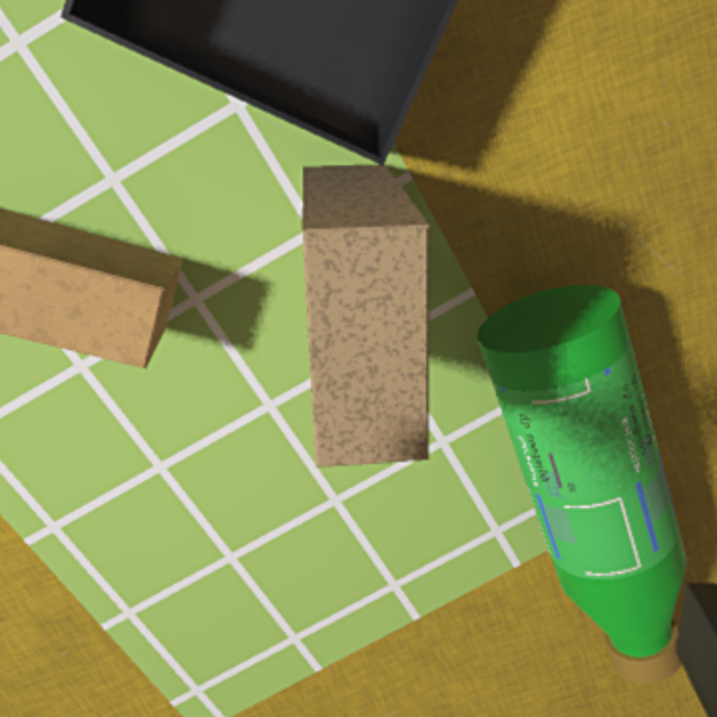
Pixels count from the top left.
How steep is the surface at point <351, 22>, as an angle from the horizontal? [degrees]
0

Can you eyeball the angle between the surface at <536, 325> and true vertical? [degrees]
0

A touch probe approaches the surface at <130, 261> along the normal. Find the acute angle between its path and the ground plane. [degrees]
0

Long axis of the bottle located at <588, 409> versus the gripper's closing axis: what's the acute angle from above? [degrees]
70

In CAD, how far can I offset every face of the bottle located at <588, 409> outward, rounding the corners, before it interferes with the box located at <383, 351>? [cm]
3.0

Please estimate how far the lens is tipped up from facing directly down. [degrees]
22

